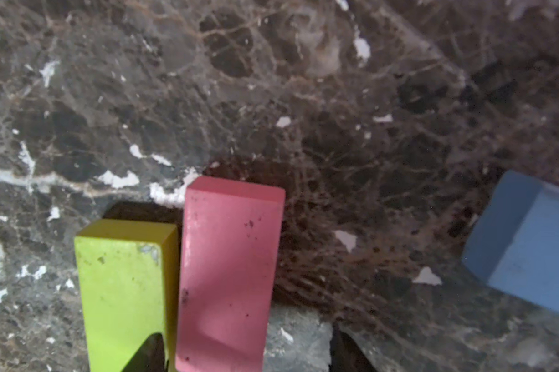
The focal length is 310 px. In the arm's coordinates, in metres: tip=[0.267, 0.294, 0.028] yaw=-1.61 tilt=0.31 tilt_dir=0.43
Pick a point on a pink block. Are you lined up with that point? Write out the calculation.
Pink block: pixel (232, 218)
Where the gripper would land: (246, 347)
Error right in the picture ≈ -0.004 m
Error up in the picture ≈ 0.039 m
Picture right, in the arm's axes = (cos(yaw), sin(yaw)) = (cos(-1.61), sin(-1.61)) = (-0.039, -0.999)
Picture up, in the arm's axes = (-sin(yaw), cos(yaw)) = (0.999, -0.039)
Move = error right × picture right + error up × picture up = -0.004 × (-0.039, -0.999) + 0.039 × (0.999, -0.039) = (0.039, 0.002) m
Target = tip + move = (0.267, 0.294) + (0.039, 0.002) = (0.306, 0.296) m
Length of the move = √(0.039² + 0.002²) = 0.039 m
Lined up (within 0.02 m)? 0.039 ≥ 0.02, so no
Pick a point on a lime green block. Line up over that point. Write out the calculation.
Lime green block: pixel (126, 252)
Where the gripper would land: (246, 347)
Error right in the picture ≈ -0.037 m
Error up in the picture ≈ 0.027 m
Picture right, in the arm's axes = (cos(yaw), sin(yaw)) = (cos(-1.61), sin(-1.61)) = (-0.039, -0.999)
Picture up, in the arm's axes = (-sin(yaw), cos(yaw)) = (0.999, -0.039)
Move = error right × picture right + error up × picture up = -0.037 × (-0.039, -0.999) + 0.027 × (0.999, -0.039) = (0.028, 0.036) m
Target = tip + move = (0.267, 0.294) + (0.028, 0.036) = (0.295, 0.330) m
Length of the move = √(0.028² + 0.036²) = 0.046 m
Already lined up (within 0.02 m)? 0.046 ≥ 0.02, so no
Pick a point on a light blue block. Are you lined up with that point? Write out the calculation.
Light blue block: pixel (554, 248)
Where the gripper would land: (246, 347)
Error right in the picture ≈ 0.079 m
Error up in the picture ≈ 0.036 m
Picture right, in the arm's axes = (cos(yaw), sin(yaw)) = (cos(-1.61), sin(-1.61)) = (-0.039, -0.999)
Picture up, in the arm's axes = (-sin(yaw), cos(yaw)) = (0.999, -0.039)
Move = error right × picture right + error up × picture up = 0.079 × (-0.039, -0.999) + 0.036 × (0.999, -0.039) = (0.033, -0.080) m
Target = tip + move = (0.267, 0.294) + (0.033, -0.080) = (0.300, 0.214) m
Length of the move = √(0.033² + (-0.080)²) = 0.087 m
Lined up (within 0.02 m)? 0.087 ≥ 0.02, so no
